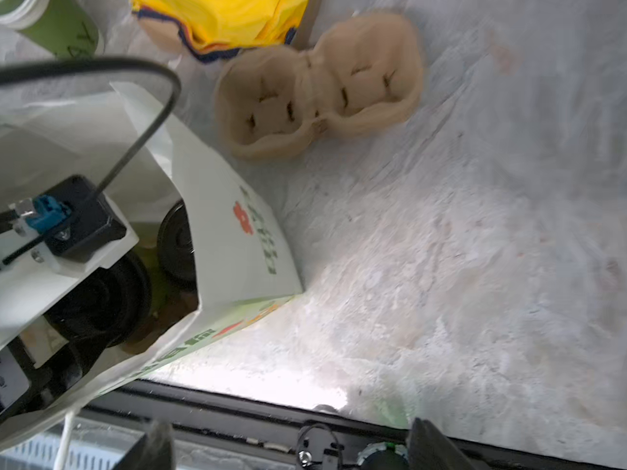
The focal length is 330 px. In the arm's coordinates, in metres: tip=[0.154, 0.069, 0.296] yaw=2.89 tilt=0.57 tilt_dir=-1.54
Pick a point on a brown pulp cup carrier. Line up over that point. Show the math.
Brown pulp cup carrier: at (346, 87)
Going straight down, the gripper lands at: (330, 324)
Offset right in the picture ≈ 0.019 m
Offset up in the picture ≈ 0.251 m
Picture right, in the arm's axes = (cos(yaw), sin(yaw)) = (cos(2.89), sin(2.89)) = (-0.969, 0.249)
Picture up, in the arm's axes = (-sin(yaw), cos(yaw)) = (-0.249, -0.969)
Move = offset right * picture right + offset up * picture up = 0.019 * (-0.969, 0.249) + 0.251 * (-0.249, -0.969) = (-0.081, -0.238) m
Target = tip + move = (0.154, 0.069) + (-0.081, -0.238) = (0.073, -0.169) m
Distance to move = sqrt((-0.081)^2 + (-0.238)^2) = 0.251 m
Lined up already (within 0.02 m)? 0.251 >= 0.02, so no
